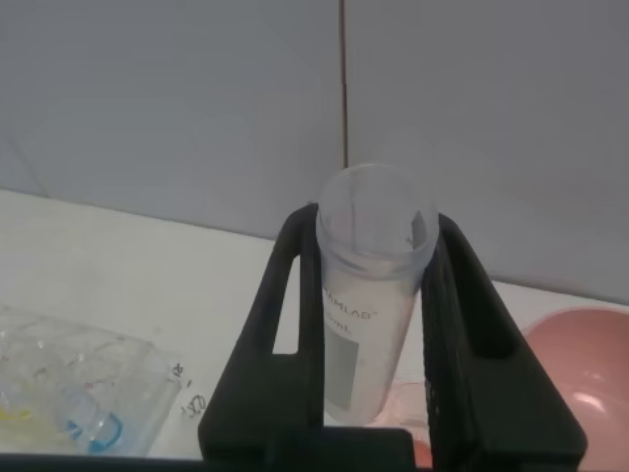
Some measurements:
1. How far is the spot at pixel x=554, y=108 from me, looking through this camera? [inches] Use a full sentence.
From the viewpoint of this photo, the spot at pixel x=554, y=108 is 11.0 in away.
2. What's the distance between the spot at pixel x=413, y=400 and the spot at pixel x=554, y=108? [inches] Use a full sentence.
From the spot at pixel x=413, y=400 to the spot at pixel x=554, y=108 it is 9.5 in.
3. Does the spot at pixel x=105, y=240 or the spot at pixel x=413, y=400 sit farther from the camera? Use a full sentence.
Out of the spot at pixel x=105, y=240 and the spot at pixel x=413, y=400, the one further from the camera is the spot at pixel x=105, y=240.
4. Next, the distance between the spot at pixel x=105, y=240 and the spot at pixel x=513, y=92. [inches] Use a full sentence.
In the real scene, the spot at pixel x=105, y=240 and the spot at pixel x=513, y=92 are separated by 17.6 in, point to point.
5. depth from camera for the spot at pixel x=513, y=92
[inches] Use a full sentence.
As far as I can tell, the spot at pixel x=513, y=92 is 11.1 in from the camera.
